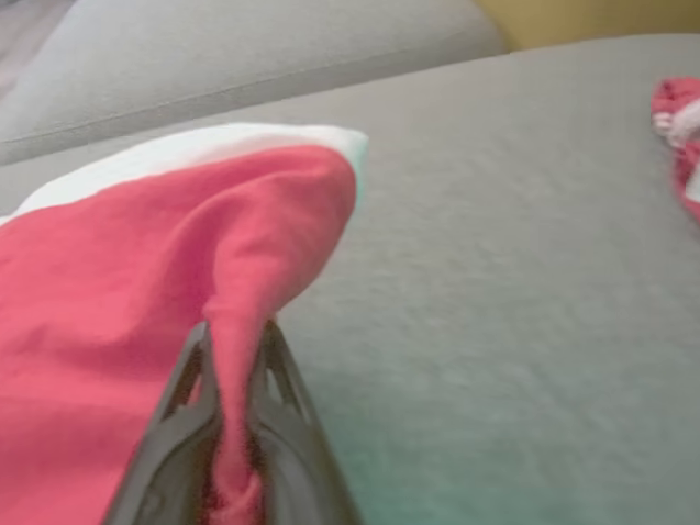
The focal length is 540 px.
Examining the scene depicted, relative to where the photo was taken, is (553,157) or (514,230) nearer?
(514,230)

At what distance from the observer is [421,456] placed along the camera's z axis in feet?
0.496

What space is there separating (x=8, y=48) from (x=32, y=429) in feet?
8.666

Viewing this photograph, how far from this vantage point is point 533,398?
0.165m

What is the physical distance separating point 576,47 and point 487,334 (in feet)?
0.960

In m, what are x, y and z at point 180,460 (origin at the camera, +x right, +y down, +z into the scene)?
(-0.022, 0.027, 0.069)

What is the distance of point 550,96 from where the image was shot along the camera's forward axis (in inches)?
12.58

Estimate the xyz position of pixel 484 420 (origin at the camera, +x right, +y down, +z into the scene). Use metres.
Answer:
(0.036, 0.044, 0.160)

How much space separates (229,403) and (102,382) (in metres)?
0.033

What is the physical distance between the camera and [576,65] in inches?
14.12

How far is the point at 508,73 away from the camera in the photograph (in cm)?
35.7

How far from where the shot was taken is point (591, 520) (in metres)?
0.140

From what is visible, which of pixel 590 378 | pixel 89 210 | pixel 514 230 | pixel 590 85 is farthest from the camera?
pixel 590 85

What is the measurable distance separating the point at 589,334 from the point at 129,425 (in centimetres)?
14.3

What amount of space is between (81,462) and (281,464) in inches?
1.82

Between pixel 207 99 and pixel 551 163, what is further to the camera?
pixel 207 99

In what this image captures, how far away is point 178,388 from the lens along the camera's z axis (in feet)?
0.272

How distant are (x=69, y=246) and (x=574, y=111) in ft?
0.854

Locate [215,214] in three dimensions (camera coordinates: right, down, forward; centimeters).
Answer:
(-2.6, -0.9, 10.4)

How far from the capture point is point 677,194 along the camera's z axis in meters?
0.236

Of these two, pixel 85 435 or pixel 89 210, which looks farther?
pixel 89 210

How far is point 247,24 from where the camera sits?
0.559m

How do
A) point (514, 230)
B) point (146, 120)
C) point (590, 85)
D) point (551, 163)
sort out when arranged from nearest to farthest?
1. point (514, 230)
2. point (551, 163)
3. point (590, 85)
4. point (146, 120)
